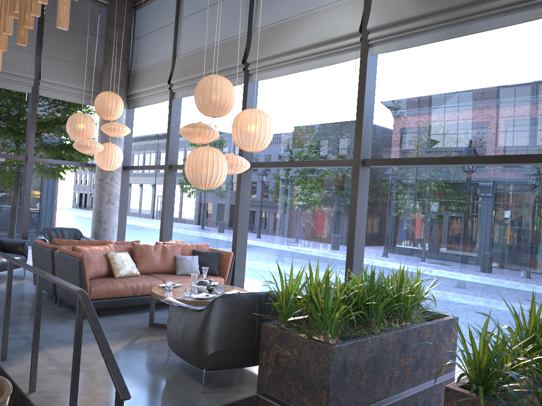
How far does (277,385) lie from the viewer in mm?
3436

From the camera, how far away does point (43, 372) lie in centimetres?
369

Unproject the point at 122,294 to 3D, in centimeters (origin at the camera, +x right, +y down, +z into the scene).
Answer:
(-176, 108, 555)

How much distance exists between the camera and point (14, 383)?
11.4 feet

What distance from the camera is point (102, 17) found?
374 inches

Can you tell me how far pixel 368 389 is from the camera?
11.1 feet

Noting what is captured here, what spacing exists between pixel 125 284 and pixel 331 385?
3.31 meters

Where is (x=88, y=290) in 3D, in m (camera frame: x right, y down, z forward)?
(-2.06, 0.99, 5.29)

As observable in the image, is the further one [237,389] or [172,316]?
[172,316]

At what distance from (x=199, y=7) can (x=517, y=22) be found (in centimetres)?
528

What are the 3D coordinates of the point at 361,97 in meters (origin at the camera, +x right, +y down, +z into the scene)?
(1.02, -1.19, 5.27)

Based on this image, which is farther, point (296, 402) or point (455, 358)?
point (455, 358)

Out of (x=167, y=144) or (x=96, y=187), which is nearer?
(x=167, y=144)

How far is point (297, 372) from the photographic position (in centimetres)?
330

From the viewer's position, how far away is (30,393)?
10.8 ft

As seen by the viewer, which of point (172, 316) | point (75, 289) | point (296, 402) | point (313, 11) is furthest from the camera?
point (313, 11)

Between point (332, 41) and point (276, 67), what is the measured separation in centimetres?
100

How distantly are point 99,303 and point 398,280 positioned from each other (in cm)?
339

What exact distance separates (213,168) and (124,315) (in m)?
2.19

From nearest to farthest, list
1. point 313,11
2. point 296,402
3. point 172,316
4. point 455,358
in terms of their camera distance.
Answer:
point 296,402
point 172,316
point 455,358
point 313,11

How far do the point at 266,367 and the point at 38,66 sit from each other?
304 inches

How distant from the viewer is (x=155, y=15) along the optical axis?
8950mm

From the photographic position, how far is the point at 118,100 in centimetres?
775
